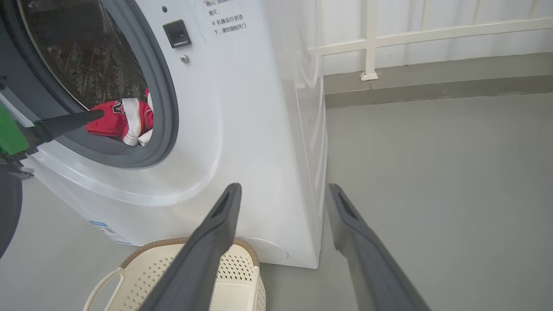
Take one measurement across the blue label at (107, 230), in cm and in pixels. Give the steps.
True span ~ 10.1 cm
Opposite edges: (94, 221), (125, 244)
Span in pixels = sqrt((125 - 94)**2 + (244 - 221)**2) = 39 px
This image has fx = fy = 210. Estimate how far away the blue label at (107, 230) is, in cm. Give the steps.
Distance from the camera = focal length * true span / span in pixels = 210 * 10.1 / 39 = 54.4 cm
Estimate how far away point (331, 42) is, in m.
0.858
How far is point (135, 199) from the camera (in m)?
0.386
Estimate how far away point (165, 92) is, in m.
0.232
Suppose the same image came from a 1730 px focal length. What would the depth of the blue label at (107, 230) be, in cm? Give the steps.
Distance from the camera = focal length * true span / span in pixels = 1730 * 10.1 / 39 = 448.0 cm
